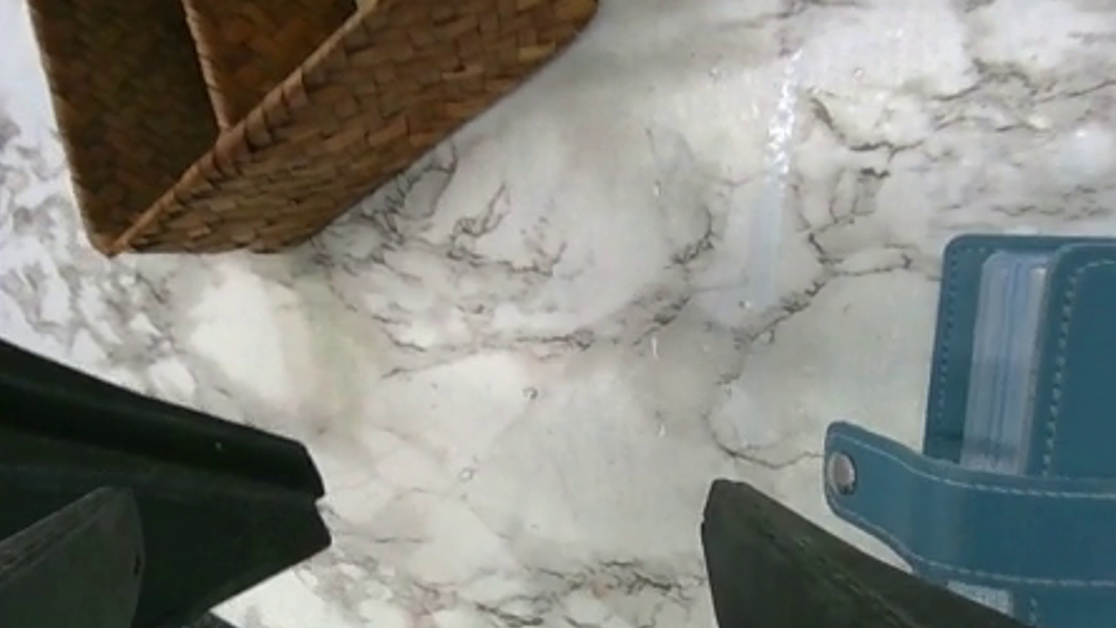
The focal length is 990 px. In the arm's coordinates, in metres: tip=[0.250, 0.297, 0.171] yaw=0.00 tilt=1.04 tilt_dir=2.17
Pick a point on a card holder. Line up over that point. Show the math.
Card holder: pixel (1114, 538)
Spot straight below the gripper: (845, 418)
Gap right in the image ≈ 0.070 m
Gap up in the image ≈ -0.013 m
Image right, in the arm's axes = (cos(yaw), sin(yaw)) = (cos(0.00), sin(0.00)) = (1.000, 0.000)
Image up, in the arm's axes = (-sin(yaw), cos(yaw)) = (0.000, 1.000)
Move = gap right · image right + gap up · image up = 0.070 · (1.000, 0.000) + (-0.013) · (0.000, 1.000) = (0.070, -0.013) m
Target = tip + move = (0.250, 0.297) + (0.070, -0.013) = (0.320, 0.284) m
Length of the move = √(0.070² + (-0.013)²) = 0.071 m
Lined up before moving (within 0.02 m)? 0.071 ≥ 0.02, so no
